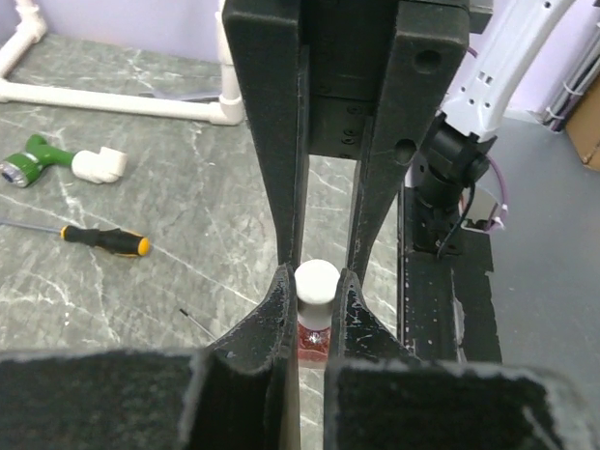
Operator: What depth does the camera see point (x=344, y=164) at? Answer in cm. A rough figure will do.
Robot: It's about 65 cm away.
Operator: I need the depth offset of point (x=410, y=306) relative to point (x=547, y=30), please. Answer in cm. A rough figure will do.
Robot: Around 11 cm, I think.
Operator: Is point (x=448, y=20) or point (x=41, y=274) the nearer one?
Robot: Point (x=448, y=20) is closer.
Operator: Has point (x=246, y=70) got more than 30 cm of space between it and the camera? Write 1 for yes and 0 for no.
Robot: 0
Operator: At what distance from the camera does point (x=441, y=120) appear? Answer in cm. A rough figure will do.
Robot: Approximately 50 cm.
